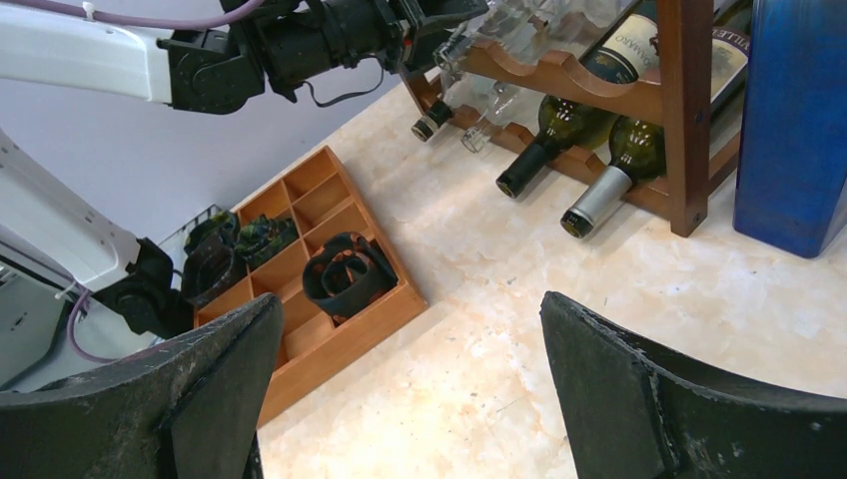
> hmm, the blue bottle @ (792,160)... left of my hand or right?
right
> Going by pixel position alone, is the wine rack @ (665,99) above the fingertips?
yes
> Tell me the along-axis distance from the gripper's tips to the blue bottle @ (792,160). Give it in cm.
13.5cm
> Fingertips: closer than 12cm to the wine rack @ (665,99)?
no
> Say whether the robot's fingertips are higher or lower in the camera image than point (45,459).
higher
